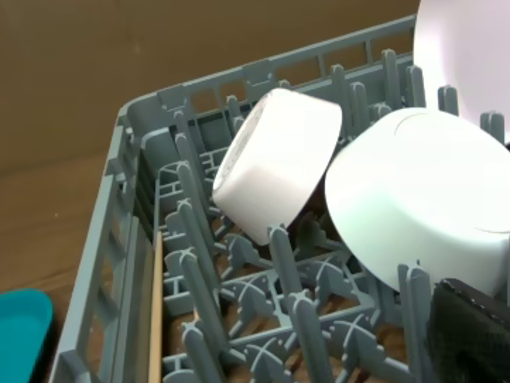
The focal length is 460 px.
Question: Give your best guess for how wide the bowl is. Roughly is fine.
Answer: 10 centimetres

